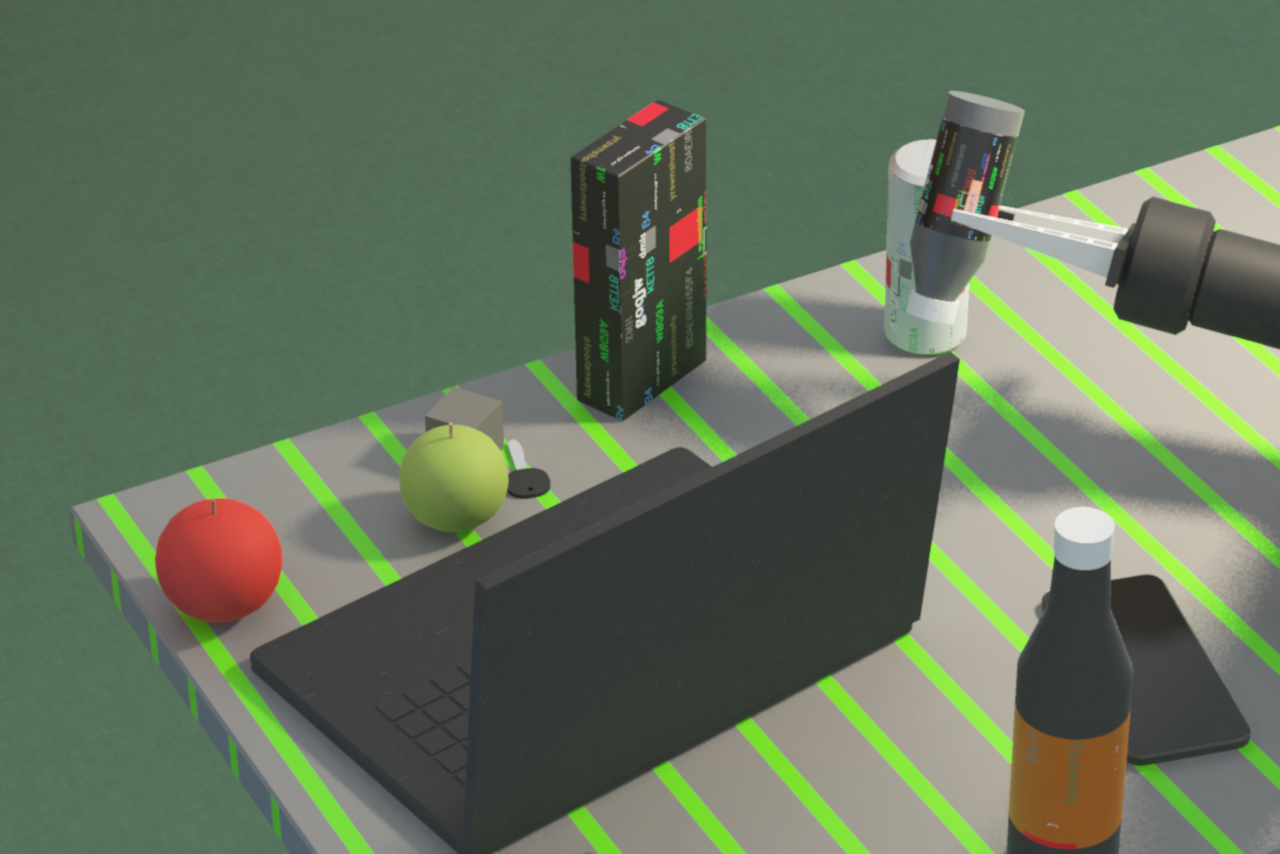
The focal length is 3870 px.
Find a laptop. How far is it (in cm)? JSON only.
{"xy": [630, 618], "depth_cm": 205.2}
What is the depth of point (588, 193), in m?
2.34
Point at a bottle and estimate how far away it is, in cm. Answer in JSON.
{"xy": [964, 187], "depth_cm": 231.7}
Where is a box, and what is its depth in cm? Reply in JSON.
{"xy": [639, 258], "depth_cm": 236.7}
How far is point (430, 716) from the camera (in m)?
2.17
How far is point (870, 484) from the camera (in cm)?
212.8
